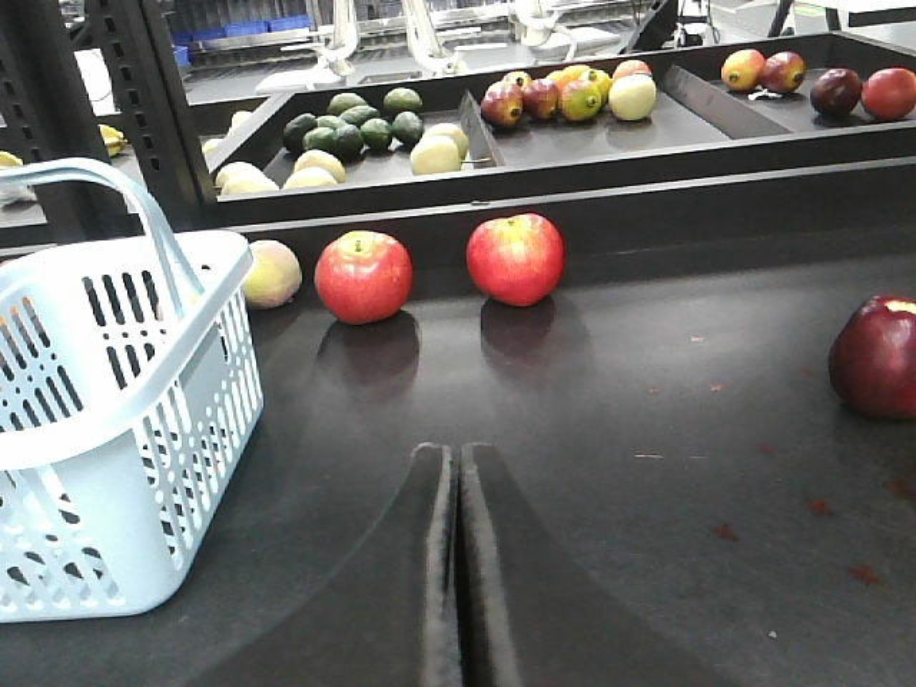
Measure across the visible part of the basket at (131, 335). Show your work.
True size ≈ 25.0 cm
Endpoints: (131, 181), (131, 613)
Size in pixels = 613 − 181 = 432 px
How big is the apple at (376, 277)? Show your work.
True size ≈ 9.7 cm
Endpoints: (314, 277), (411, 277)
Size in pixels = 411 − 314 = 97 px
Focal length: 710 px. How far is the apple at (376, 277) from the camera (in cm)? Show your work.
Distance = focal length × true size ÷ size in pixels = 710 × 9.7 ÷ 97 = 71.0 cm
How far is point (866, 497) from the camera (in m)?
0.445
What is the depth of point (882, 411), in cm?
48.9
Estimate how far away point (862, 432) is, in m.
0.497
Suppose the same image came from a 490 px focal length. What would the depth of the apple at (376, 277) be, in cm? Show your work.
Distance = focal length × true size ÷ size in pixels = 490 × 9.7 ÷ 97 = 49.0 cm
